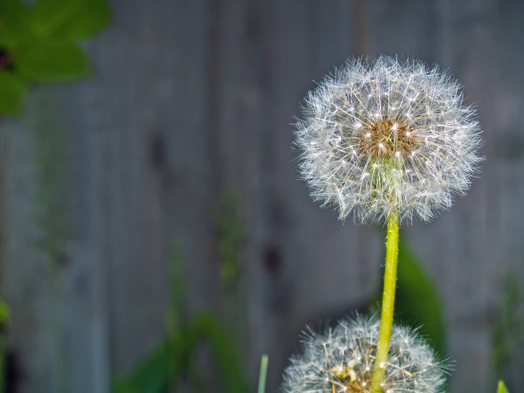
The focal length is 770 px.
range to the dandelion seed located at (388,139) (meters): 0.18
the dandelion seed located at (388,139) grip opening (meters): 0.05
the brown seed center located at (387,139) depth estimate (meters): 0.18
